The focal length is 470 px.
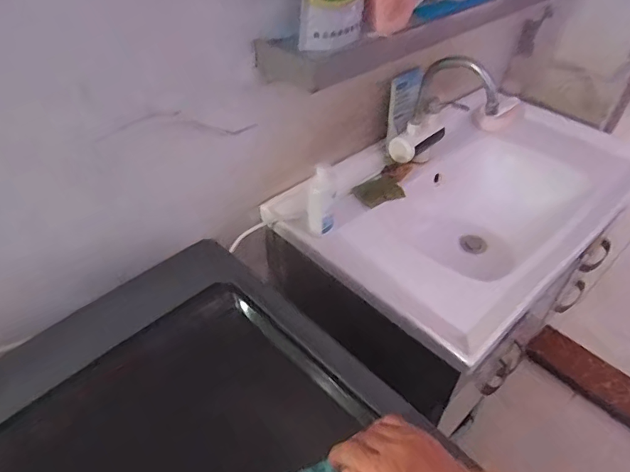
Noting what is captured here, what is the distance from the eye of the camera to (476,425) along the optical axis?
1.429 meters

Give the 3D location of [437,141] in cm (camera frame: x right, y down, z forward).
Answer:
(26.5, -20.3, 100.9)

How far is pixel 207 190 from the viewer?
2.517ft

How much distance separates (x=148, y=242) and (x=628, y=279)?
1916 mm

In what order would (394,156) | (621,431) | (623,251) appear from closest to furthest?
(394,156) < (621,431) < (623,251)

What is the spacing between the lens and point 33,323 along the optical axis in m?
0.608

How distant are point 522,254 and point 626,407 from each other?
70.1 centimetres

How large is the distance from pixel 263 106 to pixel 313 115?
0.417 feet

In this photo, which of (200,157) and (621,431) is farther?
(621,431)

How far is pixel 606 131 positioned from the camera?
1105 millimetres

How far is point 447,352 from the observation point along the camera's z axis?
0.664 meters

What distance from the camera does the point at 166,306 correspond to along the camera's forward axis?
660 millimetres

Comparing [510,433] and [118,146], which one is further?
[510,433]

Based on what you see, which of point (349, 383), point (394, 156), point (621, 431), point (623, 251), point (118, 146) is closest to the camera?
point (349, 383)

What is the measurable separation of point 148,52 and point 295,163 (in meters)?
0.345

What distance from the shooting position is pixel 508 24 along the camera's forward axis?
111.8 cm

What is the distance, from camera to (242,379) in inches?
26.37

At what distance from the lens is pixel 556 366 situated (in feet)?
4.807

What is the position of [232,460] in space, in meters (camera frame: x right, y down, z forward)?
(-0.111, 0.304, 0.631)

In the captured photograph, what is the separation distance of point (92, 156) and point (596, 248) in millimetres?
1055

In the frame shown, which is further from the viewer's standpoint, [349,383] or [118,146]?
[118,146]

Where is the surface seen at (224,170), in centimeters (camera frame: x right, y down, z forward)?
(-15.2, -11.0, 78.5)

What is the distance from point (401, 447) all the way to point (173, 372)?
0.357 m
